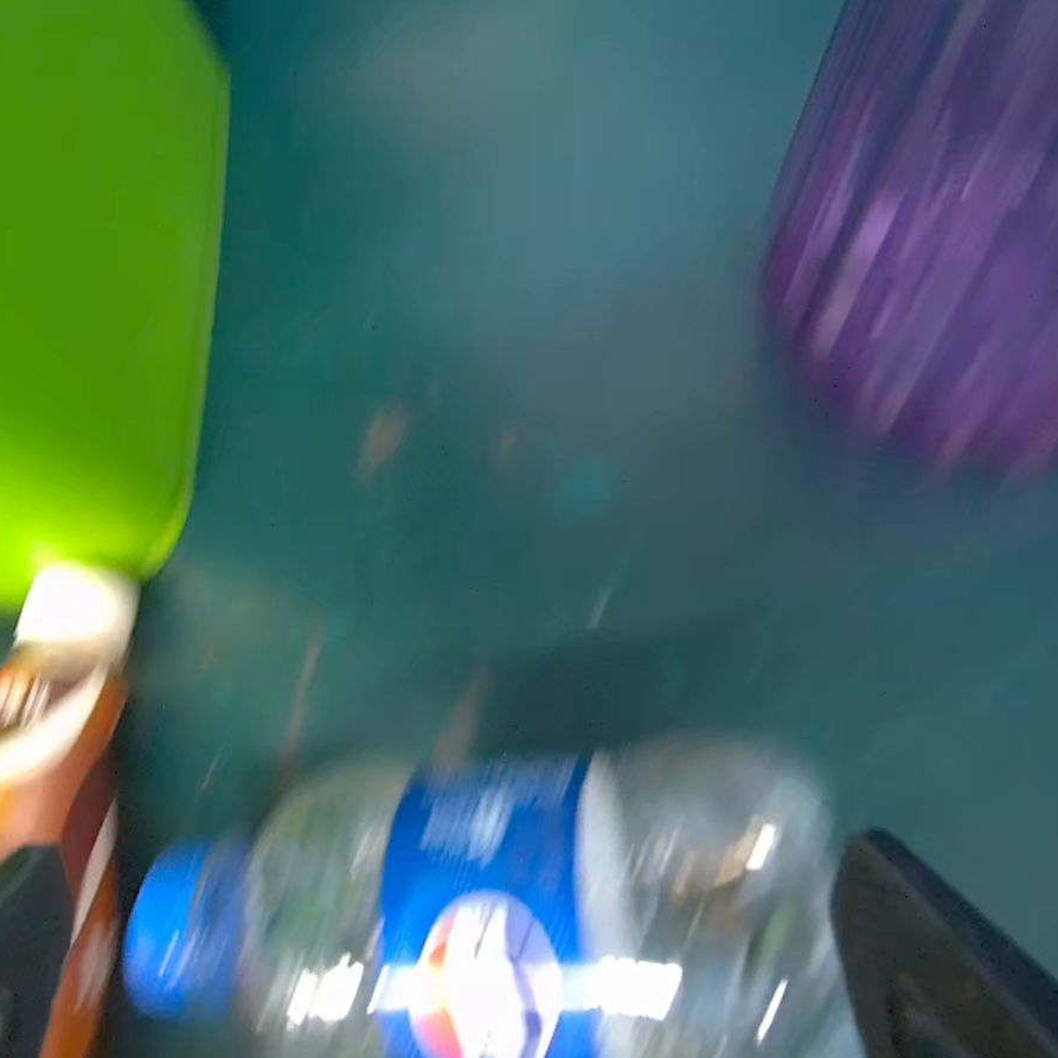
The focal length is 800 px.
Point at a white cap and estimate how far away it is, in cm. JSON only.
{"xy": [78, 609], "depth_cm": 23.9}
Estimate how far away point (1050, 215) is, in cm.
12.9
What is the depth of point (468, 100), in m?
0.306
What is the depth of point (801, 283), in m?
0.187
